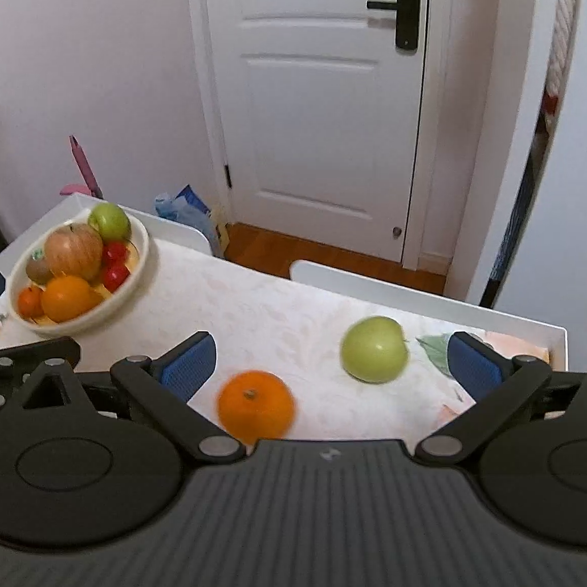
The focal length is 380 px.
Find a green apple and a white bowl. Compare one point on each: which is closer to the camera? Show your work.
Green apple: pixel (373, 347), depth ≈ 28.2 cm
White bowl: pixel (17, 281), depth ≈ 35.1 cm
Compare the depths: 28.2 < 35.1
Answer: green apple
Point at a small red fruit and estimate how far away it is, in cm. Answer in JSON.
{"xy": [116, 274], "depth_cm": 36.4}
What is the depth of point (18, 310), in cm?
32.0
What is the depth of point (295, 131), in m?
1.301
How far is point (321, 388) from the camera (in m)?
0.301
